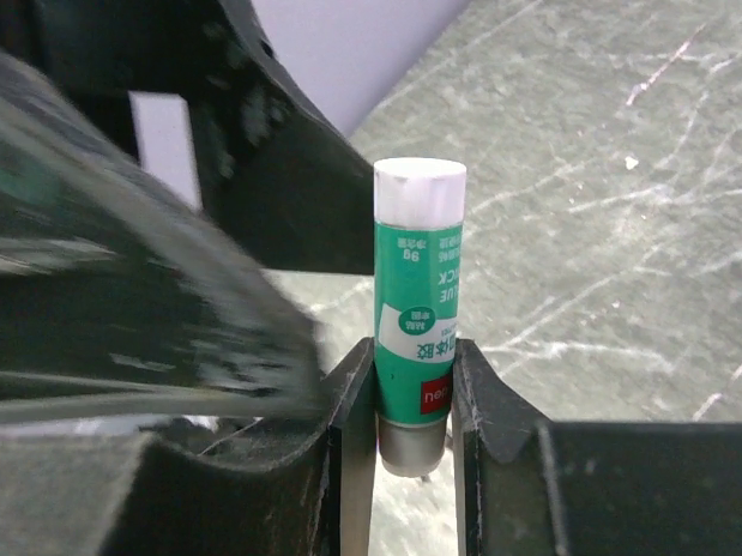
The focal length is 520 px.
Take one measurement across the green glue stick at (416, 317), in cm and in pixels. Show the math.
Physical span ≈ 1.8 cm
Endpoints: (374, 317), (457, 317)
Span in pixels = 457 − 374 = 83 px
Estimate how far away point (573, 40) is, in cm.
55.4
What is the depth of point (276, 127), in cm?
14.4
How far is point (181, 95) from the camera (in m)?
0.149
